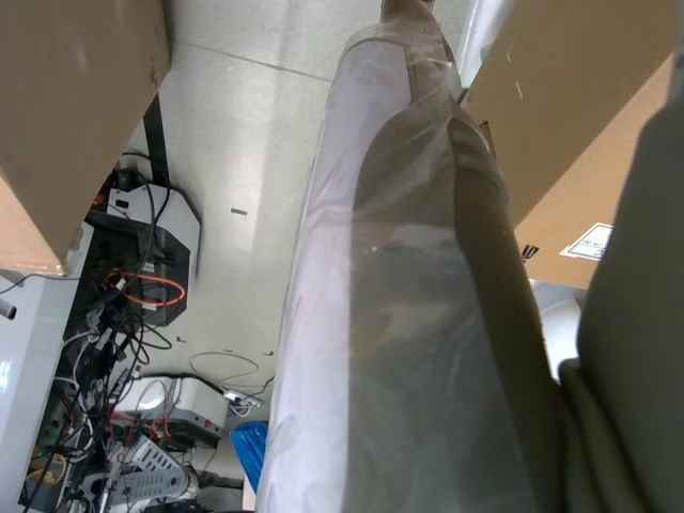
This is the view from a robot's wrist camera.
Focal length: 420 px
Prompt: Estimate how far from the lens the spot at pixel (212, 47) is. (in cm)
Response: 79.4

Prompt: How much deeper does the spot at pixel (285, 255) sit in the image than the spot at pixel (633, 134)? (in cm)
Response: 106.8

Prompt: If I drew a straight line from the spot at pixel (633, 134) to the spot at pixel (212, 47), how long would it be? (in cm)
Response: 73.5

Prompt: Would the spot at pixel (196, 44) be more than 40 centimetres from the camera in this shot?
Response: Yes.

